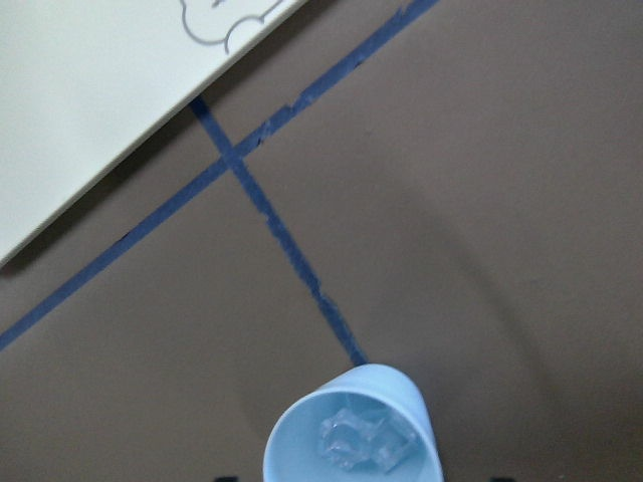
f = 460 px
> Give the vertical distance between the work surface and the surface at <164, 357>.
Its height is 0.0 cm.
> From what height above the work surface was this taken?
It's 27.5 cm up.
